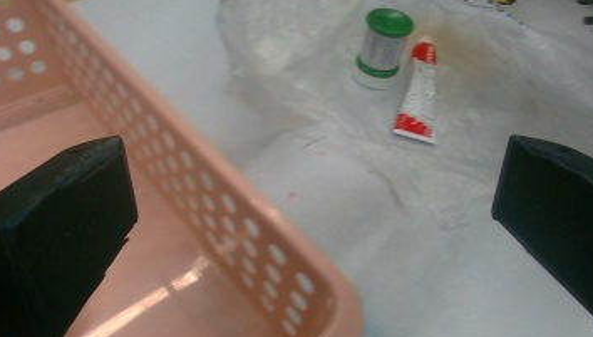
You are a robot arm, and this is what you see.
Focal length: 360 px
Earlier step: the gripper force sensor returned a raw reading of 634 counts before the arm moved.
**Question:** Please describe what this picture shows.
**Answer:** The picture shows two dark gripper jaws above a pale surface with a perforated pink plastic basket on the left, and a small green-topped container and a red and white tube resting on clear plastic sheeting.

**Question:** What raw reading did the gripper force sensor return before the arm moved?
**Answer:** 634 counts

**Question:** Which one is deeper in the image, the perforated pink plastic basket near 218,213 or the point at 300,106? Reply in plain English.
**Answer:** The point at 300,106 is more distant.

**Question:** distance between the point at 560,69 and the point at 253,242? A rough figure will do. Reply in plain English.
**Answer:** That's roughly 38 cm.

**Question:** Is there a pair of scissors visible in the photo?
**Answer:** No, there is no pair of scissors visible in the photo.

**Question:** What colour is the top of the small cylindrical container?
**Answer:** The top of the small cylindrical container is green.

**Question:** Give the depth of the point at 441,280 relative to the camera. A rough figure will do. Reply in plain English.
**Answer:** It's 21 cm away.

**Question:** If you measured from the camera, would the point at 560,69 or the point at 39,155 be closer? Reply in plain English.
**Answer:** the point at 39,155

